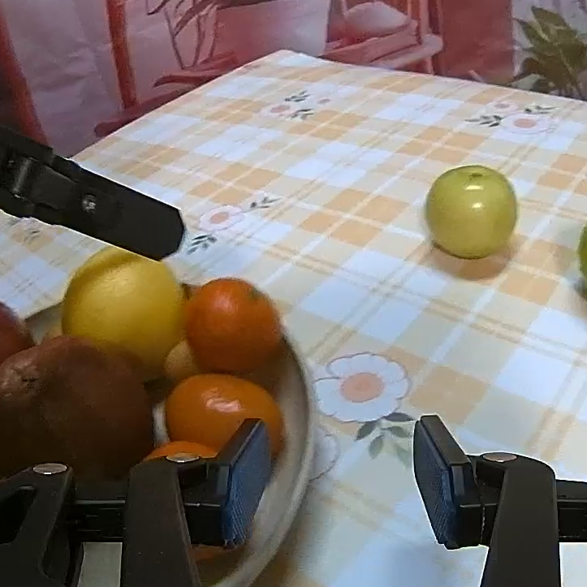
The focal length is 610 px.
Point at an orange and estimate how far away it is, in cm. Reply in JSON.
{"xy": [231, 320], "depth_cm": 21.8}
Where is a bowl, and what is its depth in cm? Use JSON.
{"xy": [236, 568], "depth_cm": 17.7}
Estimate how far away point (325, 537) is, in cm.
19.4
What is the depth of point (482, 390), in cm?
23.5
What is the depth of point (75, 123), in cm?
68.0
